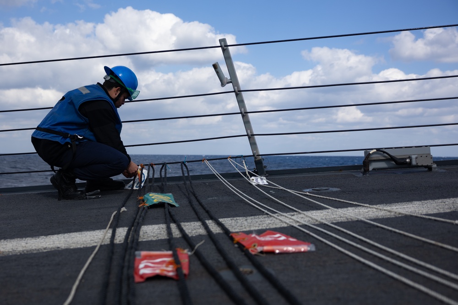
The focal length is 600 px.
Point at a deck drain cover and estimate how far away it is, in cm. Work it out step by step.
Position in the image: (321, 189)
Edge pixels: (302, 190), (340, 189)
Span in pixels = sqrt((340 - 302)^2 + (190 - 189)^2) = 38 px
Real span: about 24.3 cm
Distance from the camera = focal length * real span / span in pixels = 600 * 24.3 / 38 = 383.7 cm
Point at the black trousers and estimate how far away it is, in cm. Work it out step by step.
Position in the image: (83, 158)
Edge pixels: (35, 149), (127, 166)
Span in pixels = sqrt((127 - 35)^2 + (166 - 149)^2) = 94 px
Real span: about 60.6 cm
Distance from the camera = focal length * real span / span in pixels = 600 * 60.6 / 94 = 386.8 cm
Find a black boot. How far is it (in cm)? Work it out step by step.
Position in the image: (104, 184)
Edge pixels: (86, 185), (125, 184)
Span in pixels = sqrt((125 - 86)^2 + (185 - 184)^2) = 39 px
Real span: about 27.9 cm
Distance from the camera = focal length * real span / span in pixels = 600 * 27.9 / 39 = 429.2 cm
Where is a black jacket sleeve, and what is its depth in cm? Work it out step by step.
Position in the image: (103, 124)
Edge pixels: (88, 101), (129, 160)
Span in pixels = sqrt((129 - 88)^2 + (160 - 101)^2) = 72 px
Real span: about 47.0 cm
Distance from the camera = focal length * real span / span in pixels = 600 * 47.0 / 72 = 391.7 cm
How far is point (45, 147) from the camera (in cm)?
386.6
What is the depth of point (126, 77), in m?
4.092
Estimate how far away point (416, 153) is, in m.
4.531
